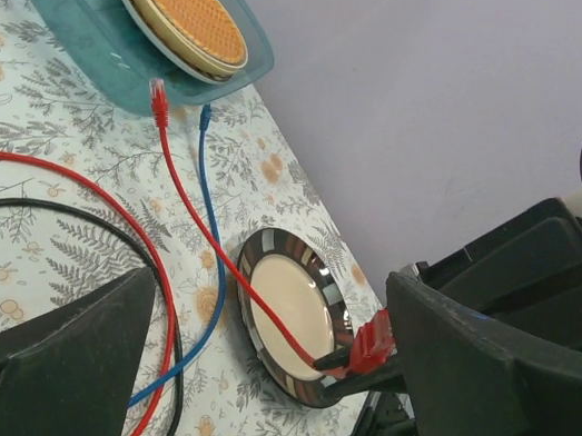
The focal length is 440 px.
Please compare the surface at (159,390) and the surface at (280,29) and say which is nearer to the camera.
the surface at (159,390)
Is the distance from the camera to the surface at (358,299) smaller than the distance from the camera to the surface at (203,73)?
no
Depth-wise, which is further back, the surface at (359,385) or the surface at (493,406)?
the surface at (359,385)
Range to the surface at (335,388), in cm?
18.8 cm
